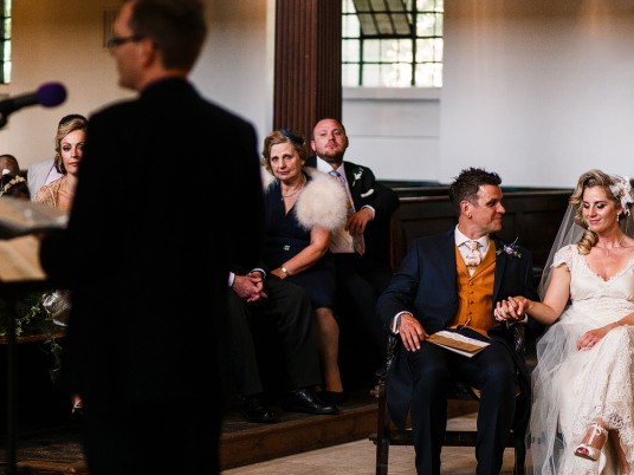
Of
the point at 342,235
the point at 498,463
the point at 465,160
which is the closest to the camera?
the point at 498,463

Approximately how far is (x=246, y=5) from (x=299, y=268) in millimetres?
8175

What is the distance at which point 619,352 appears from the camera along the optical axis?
609 centimetres

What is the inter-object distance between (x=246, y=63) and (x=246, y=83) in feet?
0.67

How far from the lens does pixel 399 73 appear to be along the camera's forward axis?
1498 centimetres

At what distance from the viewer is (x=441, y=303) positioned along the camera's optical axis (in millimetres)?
6402

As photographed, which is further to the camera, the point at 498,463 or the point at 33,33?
the point at 33,33

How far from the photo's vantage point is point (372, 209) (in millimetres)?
8053

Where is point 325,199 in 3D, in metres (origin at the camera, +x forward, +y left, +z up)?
(7.55, -0.04, 0.19)

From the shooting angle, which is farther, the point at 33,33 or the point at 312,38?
the point at 33,33

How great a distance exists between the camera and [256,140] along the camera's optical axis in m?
3.51

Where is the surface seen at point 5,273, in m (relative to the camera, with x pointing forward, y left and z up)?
(3.43, 0.71, -0.08)

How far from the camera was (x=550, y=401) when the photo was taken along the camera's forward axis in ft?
20.4

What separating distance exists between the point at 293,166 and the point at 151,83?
170 inches

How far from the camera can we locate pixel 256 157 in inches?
136

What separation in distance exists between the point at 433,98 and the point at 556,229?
13.7ft

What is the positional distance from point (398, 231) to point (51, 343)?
8.20ft

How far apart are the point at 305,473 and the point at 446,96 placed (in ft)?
26.5

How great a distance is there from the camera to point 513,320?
6278mm

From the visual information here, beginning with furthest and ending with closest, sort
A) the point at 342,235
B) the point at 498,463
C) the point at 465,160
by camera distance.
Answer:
the point at 465,160, the point at 342,235, the point at 498,463

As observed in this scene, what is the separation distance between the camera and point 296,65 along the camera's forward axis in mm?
9122

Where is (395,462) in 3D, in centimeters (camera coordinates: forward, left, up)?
(709, -37, -105)

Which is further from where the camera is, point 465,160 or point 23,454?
point 465,160
